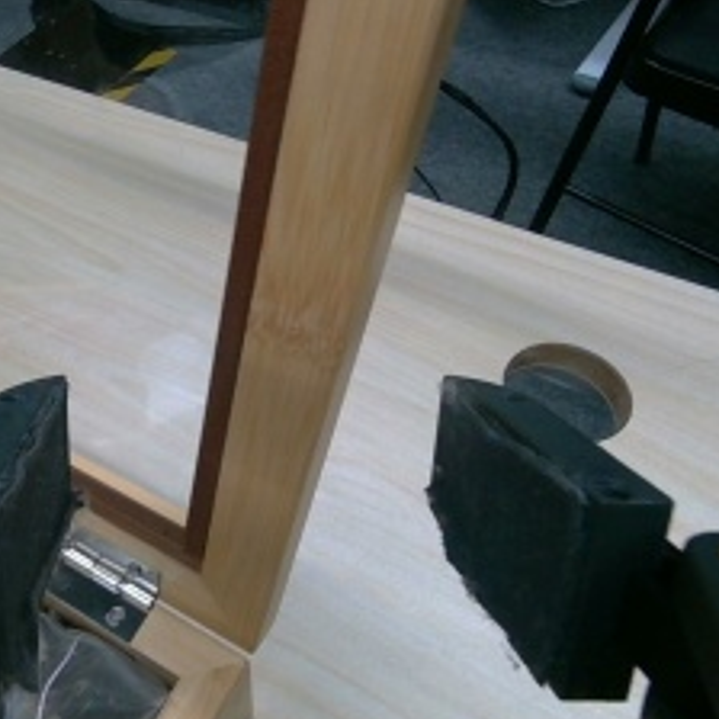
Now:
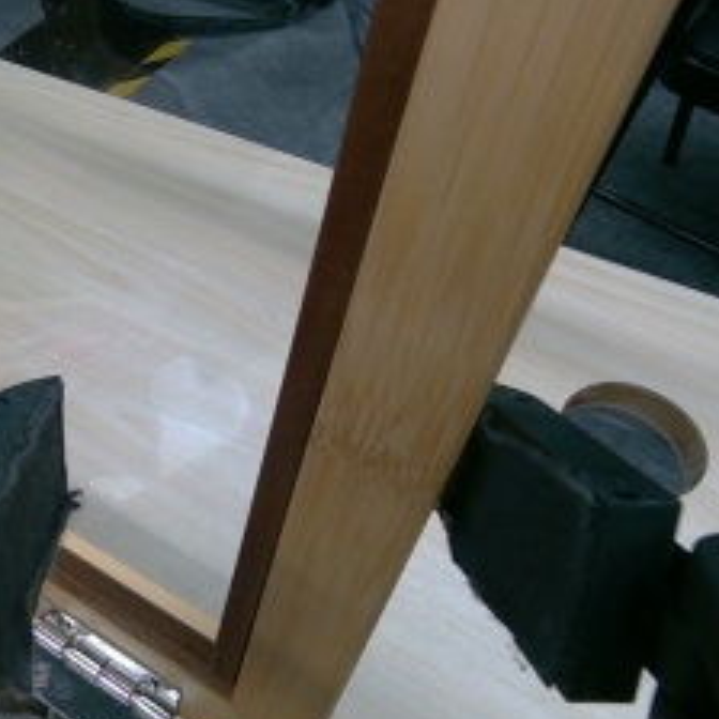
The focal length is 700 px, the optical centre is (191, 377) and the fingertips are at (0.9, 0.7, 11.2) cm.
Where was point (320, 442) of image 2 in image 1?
[255, 328]
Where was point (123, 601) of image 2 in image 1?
[112, 500]
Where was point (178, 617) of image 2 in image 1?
[156, 511]
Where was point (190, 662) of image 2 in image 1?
[166, 544]
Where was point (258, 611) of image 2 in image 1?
[216, 490]
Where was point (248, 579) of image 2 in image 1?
[207, 470]
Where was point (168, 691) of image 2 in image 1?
[150, 576]
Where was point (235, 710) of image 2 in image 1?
[204, 582]
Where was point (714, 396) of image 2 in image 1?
[639, 353]
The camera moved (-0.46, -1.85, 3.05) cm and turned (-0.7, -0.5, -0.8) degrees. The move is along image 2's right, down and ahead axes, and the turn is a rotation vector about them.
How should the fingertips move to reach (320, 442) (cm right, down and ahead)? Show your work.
Same point in image 1: (255, 328)
Lens distortion: small
Without the rotation = (255, 328) rotated by (0.7, 0.5, 0.8) degrees = (262, 320)
Disparity in y = 320 - 442 = -122 px
Pixels from centre = 320 - 377 = -57 px
Depth = (focal length * move down - pixels from centre * move ahead) / disparity = (700 * (-1.85) - (-57) * 3.05) / (-122) = (-1295 - (-173.85)) / (-122) = -1121.15 / (-122) = 9.2 cm
Right of the camera = (x - centre x) * depth / focal length = (320 - 191) * 9.2 / 700 = 1.7 cm
Down from the camera = (y - centre y) * depth / focal length = (442 - 377) * 9.2 / 700 = 0.9 cm
From the fingertips = (right, down, depth) - fingertips = (1.7, 0.9, 9.2) - (0.9, 0.7, 11.2) = (0.8, 0.2, -2.0) cm
Would closing now pinch that exact spot? yes
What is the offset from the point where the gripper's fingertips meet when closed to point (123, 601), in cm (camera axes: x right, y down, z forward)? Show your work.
Same point in image 1: (112, 500)
Lens distortion: small
Without the rotation = (112, 500) rotated by (0.7, 0.5, 0.8) degrees = (117, 490)
Disparity in y = 490 - 601 = -111 px
Pixels from centre = 490 - 377 = 113 px
Depth = (focal length * move down - pixels from centre * move ahead) / disparity = (700 * (-1.85) - 113 * 3.05) / (-111) = (-1295 - 344.65) / (-111) = -1639.65 / (-111) = 14.8 cm
Right of the camera = (x - centre x) * depth / focal length = (123 - 191) * 14.8 / 700 = -1.4 cm
Down from the camera = (y - centre y) * depth / focal length = (601 - 377) * 14.8 / 700 = 4.7 cm
From the fingertips = (right, down, depth) - fingertips = (-1.4, 4.7, 14.8) - (0.9, 0.7, 11.2) = (-2.3, 4.0, 3.6) cm
Would closing now pinch that exact spot? no
